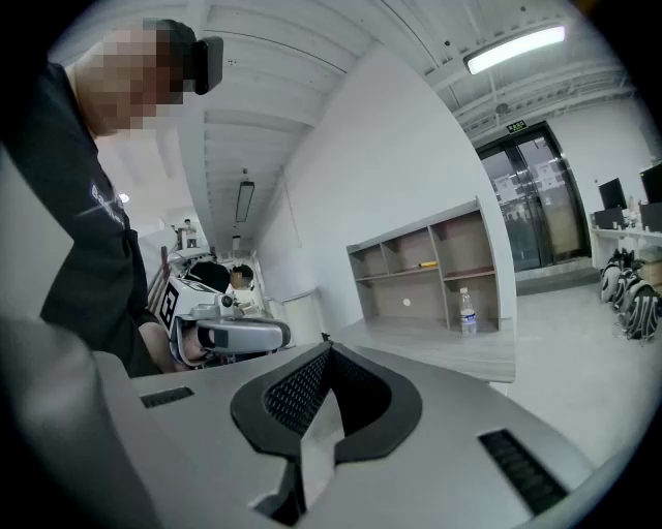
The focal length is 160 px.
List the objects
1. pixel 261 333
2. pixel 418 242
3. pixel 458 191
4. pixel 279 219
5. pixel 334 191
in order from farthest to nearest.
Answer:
pixel 279 219
pixel 334 191
pixel 418 242
pixel 458 191
pixel 261 333

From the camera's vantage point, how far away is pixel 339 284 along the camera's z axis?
1.507 meters

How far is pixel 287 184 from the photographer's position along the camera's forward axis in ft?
6.788

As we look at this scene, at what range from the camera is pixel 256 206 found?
2896 millimetres

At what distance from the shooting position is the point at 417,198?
79.7cm

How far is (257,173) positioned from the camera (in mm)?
2041

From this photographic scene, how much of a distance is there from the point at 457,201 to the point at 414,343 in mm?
729

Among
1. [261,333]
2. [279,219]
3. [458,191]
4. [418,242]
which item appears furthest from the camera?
[279,219]

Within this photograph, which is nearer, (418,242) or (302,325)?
(418,242)

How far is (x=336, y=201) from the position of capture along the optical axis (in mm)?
1340

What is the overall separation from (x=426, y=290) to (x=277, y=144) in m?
2.279

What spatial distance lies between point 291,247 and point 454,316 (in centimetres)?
208.6

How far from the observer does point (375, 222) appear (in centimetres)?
106.1

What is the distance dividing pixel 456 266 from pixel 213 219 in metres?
4.004

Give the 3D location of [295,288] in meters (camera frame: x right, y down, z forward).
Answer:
(-0.606, 0.336, 2.386)

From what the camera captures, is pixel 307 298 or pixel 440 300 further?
pixel 307 298

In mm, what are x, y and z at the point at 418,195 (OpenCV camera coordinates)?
(477, -406, 787)

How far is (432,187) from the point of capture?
71.2 cm

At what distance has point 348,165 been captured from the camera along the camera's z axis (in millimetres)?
1152

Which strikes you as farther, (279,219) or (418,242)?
(279,219)

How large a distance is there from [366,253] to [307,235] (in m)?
0.907

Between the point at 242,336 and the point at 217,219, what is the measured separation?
12.598 ft

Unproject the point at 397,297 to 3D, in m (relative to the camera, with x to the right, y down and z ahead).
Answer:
(0.432, 0.204, 1.022)
